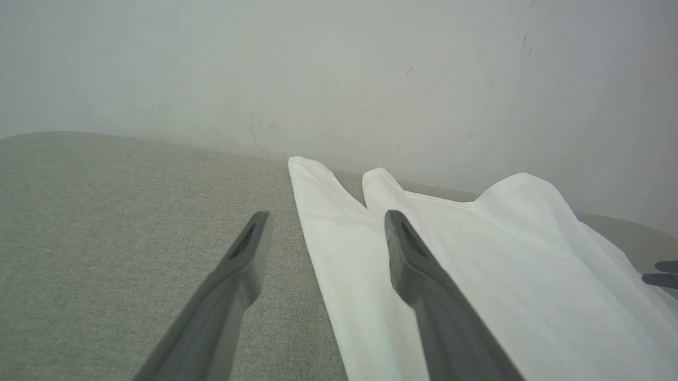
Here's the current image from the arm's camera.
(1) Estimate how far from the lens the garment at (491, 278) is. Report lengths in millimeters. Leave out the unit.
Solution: 260
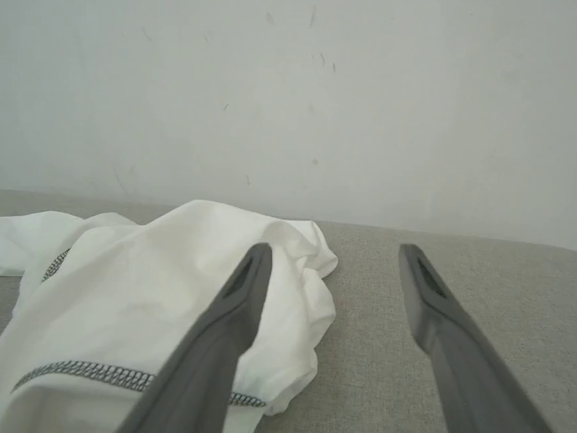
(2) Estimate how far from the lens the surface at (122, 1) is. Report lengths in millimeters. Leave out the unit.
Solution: 588
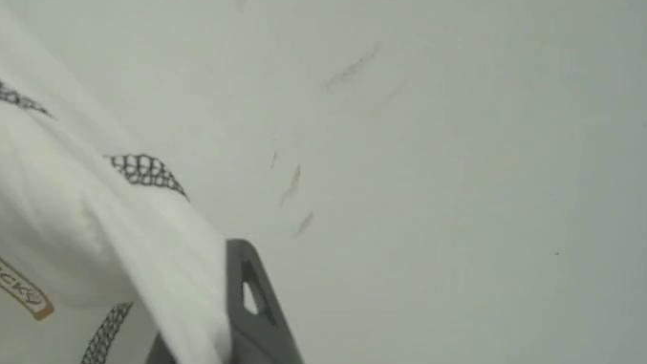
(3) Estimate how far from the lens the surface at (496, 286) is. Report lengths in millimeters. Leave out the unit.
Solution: 237
